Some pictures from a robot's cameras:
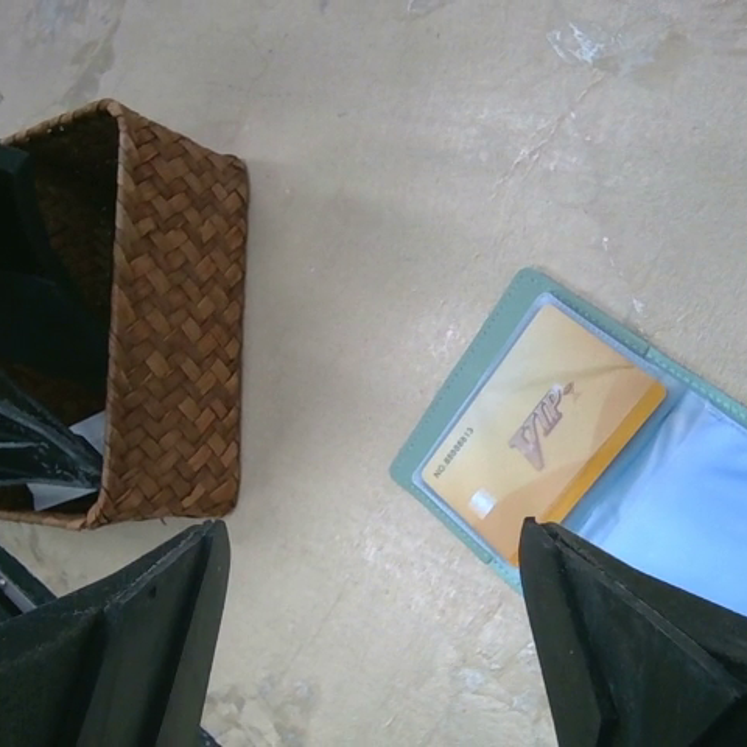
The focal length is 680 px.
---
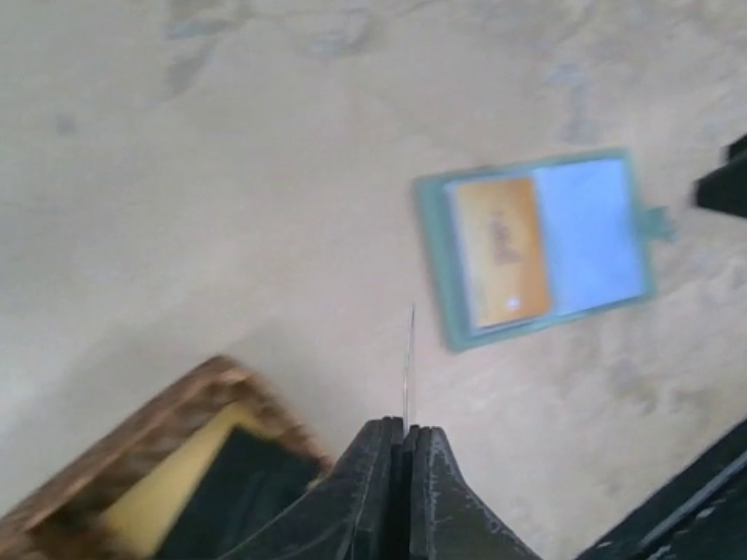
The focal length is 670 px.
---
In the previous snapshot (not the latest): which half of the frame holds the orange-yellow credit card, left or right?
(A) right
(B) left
A
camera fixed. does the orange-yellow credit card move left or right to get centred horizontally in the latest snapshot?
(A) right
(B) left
B
